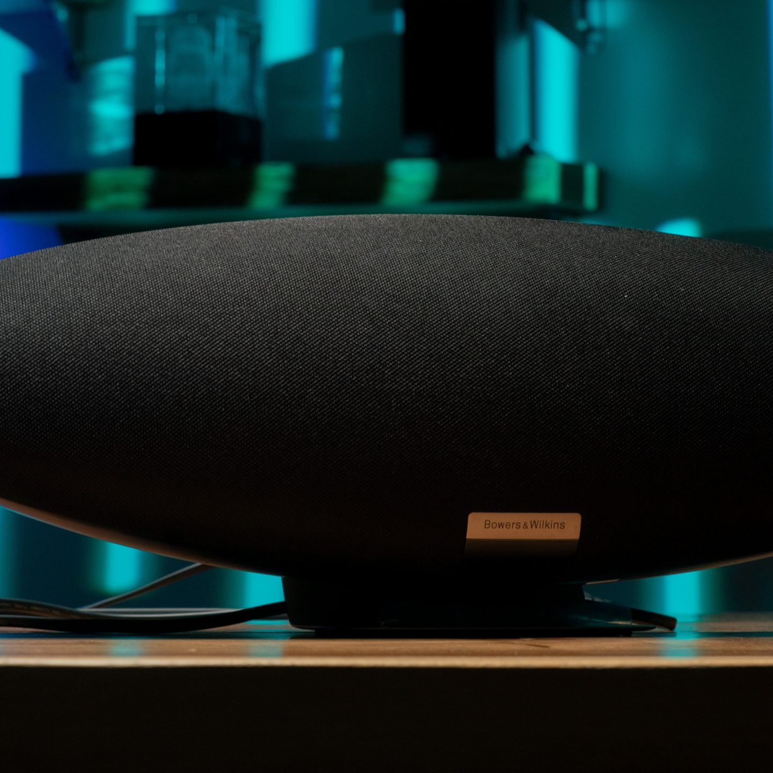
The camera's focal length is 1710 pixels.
Lengthwise, the bowers & wilkins logo plate near [522, 534] comes in at around 5 cm.
The speaker stand near [457, 611] lies at roughly 83 cm from the camera.
The true length of the speaker stand near [457, 611], not its pixel size, is 19 cm.
